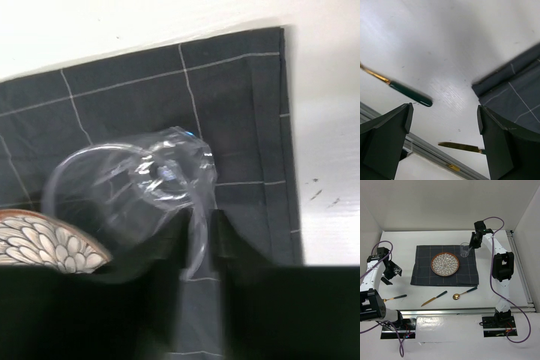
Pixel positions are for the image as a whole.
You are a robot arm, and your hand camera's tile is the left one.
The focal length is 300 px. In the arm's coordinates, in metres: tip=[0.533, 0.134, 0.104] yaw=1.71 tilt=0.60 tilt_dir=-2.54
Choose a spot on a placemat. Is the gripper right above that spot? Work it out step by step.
Placemat: pixel (235, 97)
Going straight down, the gripper lands at: (235, 170)
Gap right in the image ~ -0.001 m
Gap up in the image ~ 0.053 m
Image right, in the arm's axes = (cos(yaw), sin(yaw)) = (cos(1.71), sin(1.71)) = (-0.139, 0.990)
Image up, in the arm's axes = (-sin(yaw), cos(yaw)) = (-0.990, -0.139)
Move = gap right * image right + gap up * image up = -0.001 * (-0.139, 0.990) + 0.053 * (-0.990, -0.139) = (-0.052, -0.008) m
New position = tip + move = (0.533, 0.134) + (-0.052, -0.008) = (0.481, 0.126) m
Length of the move = sqrt((-0.052)**2 + (-0.008)**2) = 0.053 m
Lined up (within 0.02 m)? 0.053 >= 0.02, so no
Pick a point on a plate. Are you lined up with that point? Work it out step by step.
Plate: pixel (33, 240)
Going straight down, the gripper lands at: (235, 170)
Gap right in the image ~ -0.208 m
Gap up in the image ~ -0.094 m
Image right, in the arm's axes = (cos(yaw), sin(yaw)) = (cos(1.71), sin(1.71)) = (-0.139, 0.990)
Image up, in the arm's axes = (-sin(yaw), cos(yaw)) = (-0.990, -0.139)
Move = gap right * image right + gap up * image up = -0.208 * (-0.139, 0.990) + (-0.094) * (-0.990, -0.139) = (0.122, -0.193) m
New position = tip + move = (0.533, 0.134) + (0.122, -0.193) = (0.655, -0.059) m
Length of the move = sqrt(0.122**2 + (-0.193)**2) = 0.228 m
Lined up (within 0.02 m)? 0.228 >= 0.02, so no
